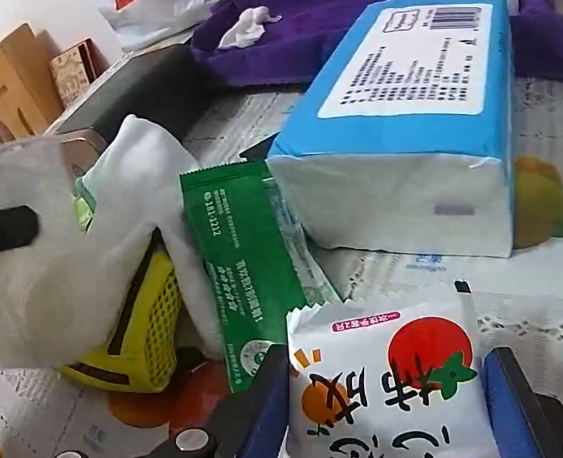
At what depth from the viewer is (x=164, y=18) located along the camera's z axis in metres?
0.558

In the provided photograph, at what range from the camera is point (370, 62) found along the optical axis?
0.615ft

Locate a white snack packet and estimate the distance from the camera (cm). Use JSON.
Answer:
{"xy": [389, 401], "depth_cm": 10.2}

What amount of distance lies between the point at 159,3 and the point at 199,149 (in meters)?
0.349

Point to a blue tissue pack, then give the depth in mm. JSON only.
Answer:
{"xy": [410, 116], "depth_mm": 149}

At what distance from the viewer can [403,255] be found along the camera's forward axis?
181 mm

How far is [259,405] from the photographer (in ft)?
0.303

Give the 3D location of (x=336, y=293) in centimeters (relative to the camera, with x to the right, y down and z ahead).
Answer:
(2.2, 2.6, 17.5)

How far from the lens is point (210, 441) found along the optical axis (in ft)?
0.260

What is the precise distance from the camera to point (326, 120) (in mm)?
167

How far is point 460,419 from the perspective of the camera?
9.7 cm

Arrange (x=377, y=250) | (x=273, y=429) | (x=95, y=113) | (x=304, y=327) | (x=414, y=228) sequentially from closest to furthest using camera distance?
(x=273, y=429)
(x=304, y=327)
(x=414, y=228)
(x=377, y=250)
(x=95, y=113)

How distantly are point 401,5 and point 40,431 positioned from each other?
1.019ft

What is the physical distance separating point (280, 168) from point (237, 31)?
1.067ft

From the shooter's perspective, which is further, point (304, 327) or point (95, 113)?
point (95, 113)

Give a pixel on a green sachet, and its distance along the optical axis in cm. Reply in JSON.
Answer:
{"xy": [246, 273], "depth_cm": 18.4}

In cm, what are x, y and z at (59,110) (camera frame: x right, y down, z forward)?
(-59.0, -29.9, 100.7)

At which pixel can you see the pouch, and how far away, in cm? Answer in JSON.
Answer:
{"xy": [26, 273], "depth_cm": 17.7}

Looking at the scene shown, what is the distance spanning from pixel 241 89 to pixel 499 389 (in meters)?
0.325

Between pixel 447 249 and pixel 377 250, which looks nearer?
pixel 447 249

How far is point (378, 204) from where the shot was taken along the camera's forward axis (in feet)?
0.545
